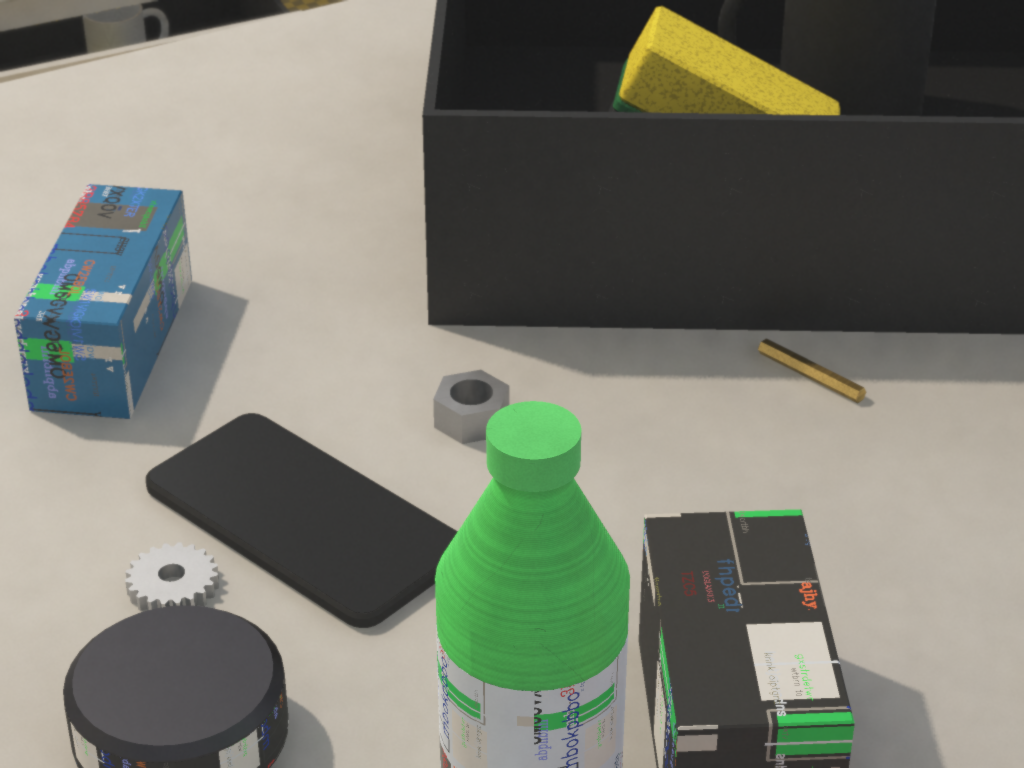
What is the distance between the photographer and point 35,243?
114.2 cm

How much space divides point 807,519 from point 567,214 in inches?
7.64

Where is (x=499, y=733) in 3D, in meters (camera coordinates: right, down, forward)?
(-0.004, 0.116, 0.714)

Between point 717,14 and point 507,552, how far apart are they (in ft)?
2.248

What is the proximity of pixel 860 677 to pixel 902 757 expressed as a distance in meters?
0.046

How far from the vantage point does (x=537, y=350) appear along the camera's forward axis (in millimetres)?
1063

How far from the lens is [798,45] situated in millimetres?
1189

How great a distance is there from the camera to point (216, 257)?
3.709 ft

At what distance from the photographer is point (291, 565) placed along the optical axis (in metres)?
0.922

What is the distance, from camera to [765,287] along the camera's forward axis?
106.1cm

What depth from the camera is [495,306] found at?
107.3cm

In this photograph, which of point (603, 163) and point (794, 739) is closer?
point (794, 739)

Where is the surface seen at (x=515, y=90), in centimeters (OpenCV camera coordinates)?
(0.2, -17.3, 127.0)

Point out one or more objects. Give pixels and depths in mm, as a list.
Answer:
- bottle [532,610]: 686 mm
- box [104,301]: 1000 mm

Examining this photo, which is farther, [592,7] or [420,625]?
[592,7]

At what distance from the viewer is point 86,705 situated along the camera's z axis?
0.817 m

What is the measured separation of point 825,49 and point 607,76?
0.157 metres

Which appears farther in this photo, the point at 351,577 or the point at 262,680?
the point at 351,577
